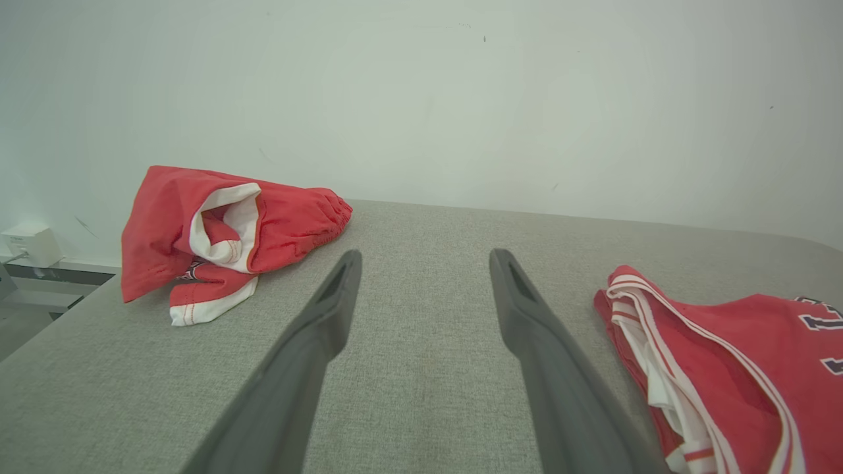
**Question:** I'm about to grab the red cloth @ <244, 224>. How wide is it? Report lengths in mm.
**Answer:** Around 102 mm

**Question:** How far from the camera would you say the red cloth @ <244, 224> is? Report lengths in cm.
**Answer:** Around 30 cm

